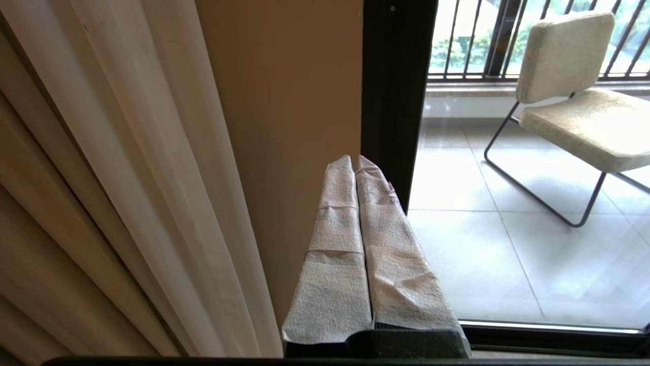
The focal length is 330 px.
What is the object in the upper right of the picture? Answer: A beige chair with a dark metal frame
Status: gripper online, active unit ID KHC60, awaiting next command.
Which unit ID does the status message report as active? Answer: KHC60
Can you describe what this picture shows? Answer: A gripper with two wrapped fingers points toward a wall between pale curtains and a glass door, beyond which a cushioned chair sits on a tiled balcony.
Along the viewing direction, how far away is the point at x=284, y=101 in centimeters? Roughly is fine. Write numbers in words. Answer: Forty-eight centimetres
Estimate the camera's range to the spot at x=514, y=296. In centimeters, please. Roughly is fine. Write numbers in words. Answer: One hundred thirty-one centimetres
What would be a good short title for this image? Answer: Gripper Beside a Balcony Door
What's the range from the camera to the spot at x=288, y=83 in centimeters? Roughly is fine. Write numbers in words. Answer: Forty-seven centimetres
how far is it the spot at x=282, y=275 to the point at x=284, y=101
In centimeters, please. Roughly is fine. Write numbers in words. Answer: Forty-three centimetres
